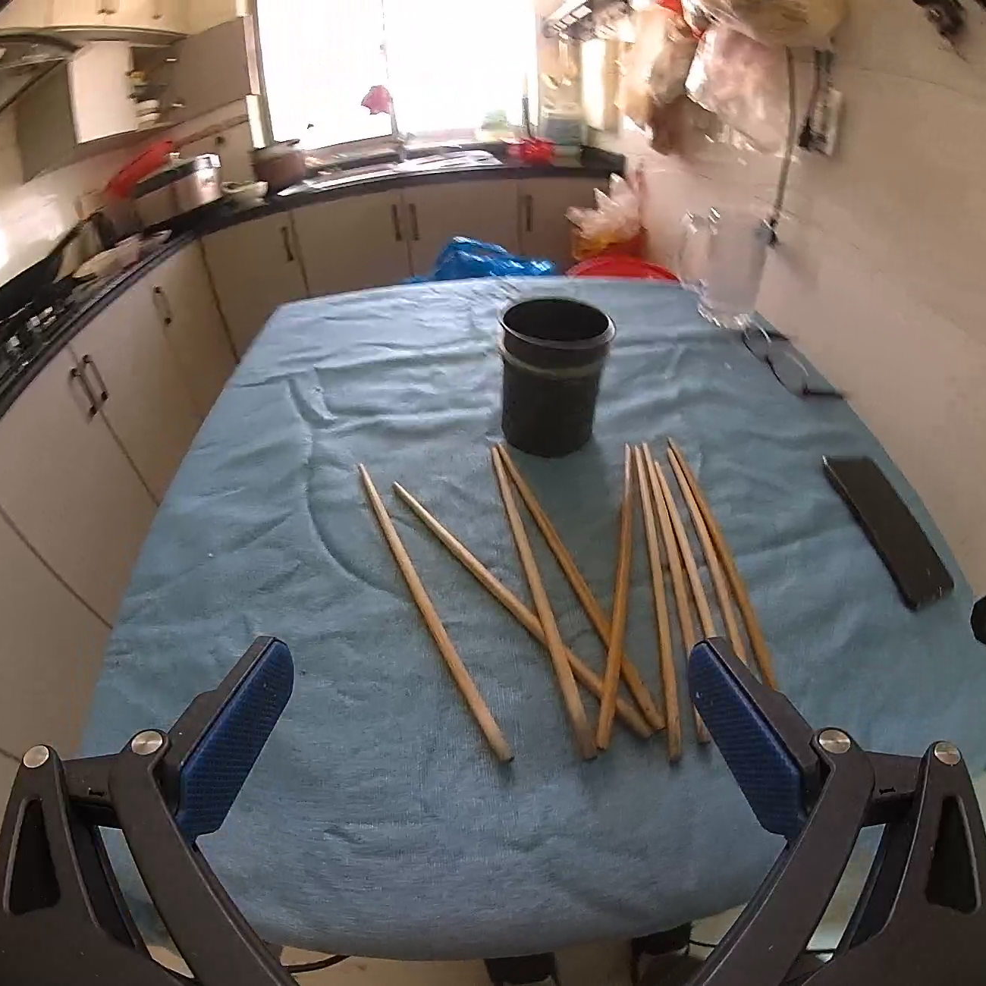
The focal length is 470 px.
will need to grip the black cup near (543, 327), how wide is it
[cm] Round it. 7 centimetres
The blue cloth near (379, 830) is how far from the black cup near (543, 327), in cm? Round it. 35 centimetres
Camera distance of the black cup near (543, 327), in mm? 340 millimetres
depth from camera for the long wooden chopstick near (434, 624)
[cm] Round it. 26 centimetres
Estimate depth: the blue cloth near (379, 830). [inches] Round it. 7 inches
